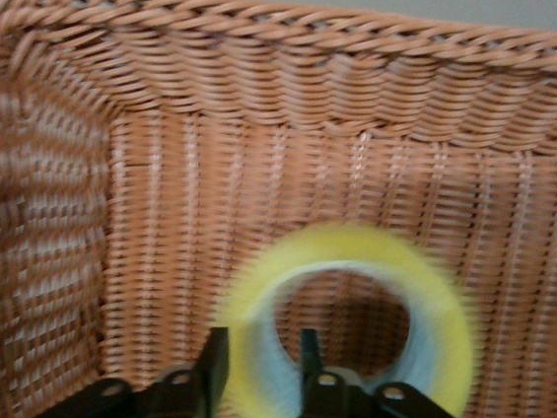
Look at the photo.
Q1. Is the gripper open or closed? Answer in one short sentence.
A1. The gripper is open.

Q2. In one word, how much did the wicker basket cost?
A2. Unknown

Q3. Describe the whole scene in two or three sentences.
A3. The camera looks into a brown woven wicker basket with a braided rim. A blurry yellow ring with a pale inner side, which looks like a roll of tape, is near the bottom of the view. Two black gripper fingers reach in from the bottom edge, in front of the ring.

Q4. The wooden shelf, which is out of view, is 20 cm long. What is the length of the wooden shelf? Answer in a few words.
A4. 20 cm

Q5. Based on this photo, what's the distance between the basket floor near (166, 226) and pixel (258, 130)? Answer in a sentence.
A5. The distance separating the basket floor near (166, 226) and pixel (258, 130) is roughly 7.4 cm.

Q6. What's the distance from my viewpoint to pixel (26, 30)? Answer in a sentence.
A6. In this image, the depth of pixel (26, 30) is roughly 16.3 cm.

